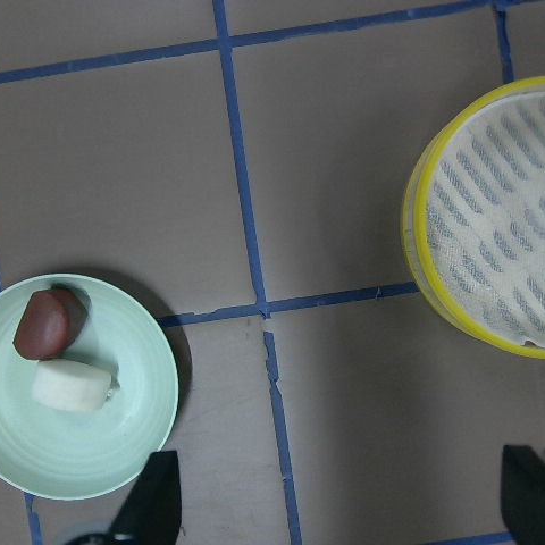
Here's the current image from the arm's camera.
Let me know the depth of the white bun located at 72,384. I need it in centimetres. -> ~46.2cm.
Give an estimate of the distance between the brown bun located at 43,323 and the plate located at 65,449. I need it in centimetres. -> ~12.8cm.
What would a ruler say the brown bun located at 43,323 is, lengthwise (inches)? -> ~2.6in.
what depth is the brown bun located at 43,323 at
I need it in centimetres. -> ~45.8cm.
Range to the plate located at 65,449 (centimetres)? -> ~49.6cm.
